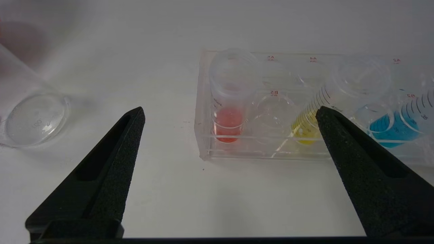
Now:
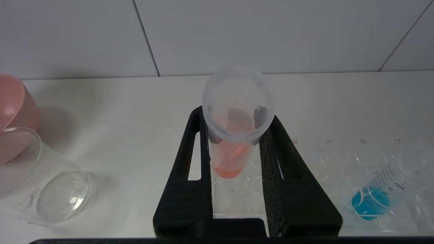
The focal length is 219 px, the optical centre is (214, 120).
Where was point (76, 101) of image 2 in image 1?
[47, 15]
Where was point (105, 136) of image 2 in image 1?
[83, 55]
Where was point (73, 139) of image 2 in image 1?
[45, 58]
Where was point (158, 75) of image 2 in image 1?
out of view
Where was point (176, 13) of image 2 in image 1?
out of view
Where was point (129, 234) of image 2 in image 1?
hidden
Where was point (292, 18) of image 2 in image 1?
out of view
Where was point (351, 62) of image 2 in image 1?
out of view
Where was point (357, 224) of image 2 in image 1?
hidden
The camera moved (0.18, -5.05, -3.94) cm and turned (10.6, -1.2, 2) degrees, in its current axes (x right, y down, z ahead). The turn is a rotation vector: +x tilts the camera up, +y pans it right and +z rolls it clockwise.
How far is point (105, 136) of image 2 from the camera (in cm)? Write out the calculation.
Match in image 1: (83, 55)
Lens distortion: small
With the camera's turn undone = (83, 55) rotated by (-10.6, 1.2, -2) degrees = (92, 102)
Parallax in y = 102 - 136 = -34 px
Pixels from centre = 102 - 120 = -18 px
Depth = (focal length * move down - pixels from centre * move ahead) / parallax = (219 * (-5.05) - (-18) * (-3.94)) / (-34) = (-1105.95 - 70.92) / (-34) = -1176.87 / (-34) = 34.6 cm
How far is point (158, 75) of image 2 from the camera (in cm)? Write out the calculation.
Match in image 1: out of view, so can't triangulate
Depth by eye ≈ 41.4 cm
